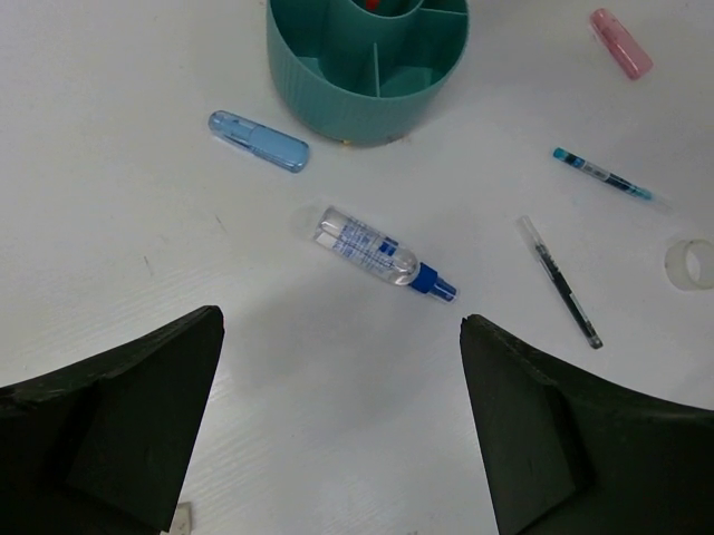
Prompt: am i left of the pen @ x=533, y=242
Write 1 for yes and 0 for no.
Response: 1

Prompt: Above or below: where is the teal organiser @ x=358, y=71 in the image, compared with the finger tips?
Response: above

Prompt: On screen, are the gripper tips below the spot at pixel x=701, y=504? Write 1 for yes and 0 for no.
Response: 0

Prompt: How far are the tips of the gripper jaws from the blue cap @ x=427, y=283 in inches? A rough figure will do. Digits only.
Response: 9

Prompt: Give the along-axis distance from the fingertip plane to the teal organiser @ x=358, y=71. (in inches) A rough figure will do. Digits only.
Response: 10

